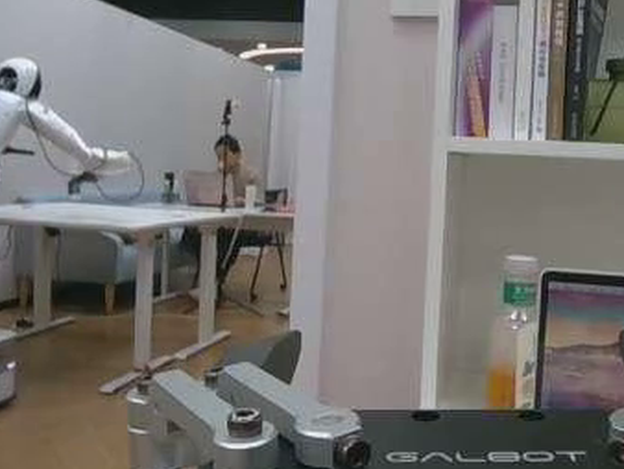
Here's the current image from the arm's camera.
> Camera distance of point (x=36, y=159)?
about 4.328 meters
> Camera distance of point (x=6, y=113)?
about 2.948 meters
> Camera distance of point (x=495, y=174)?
about 1.060 meters
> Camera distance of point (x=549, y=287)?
about 0.704 meters
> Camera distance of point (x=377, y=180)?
about 1.121 meters
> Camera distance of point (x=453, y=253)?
about 0.997 meters
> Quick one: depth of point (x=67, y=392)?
about 3.264 meters
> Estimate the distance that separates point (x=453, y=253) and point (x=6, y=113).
about 2.421 meters
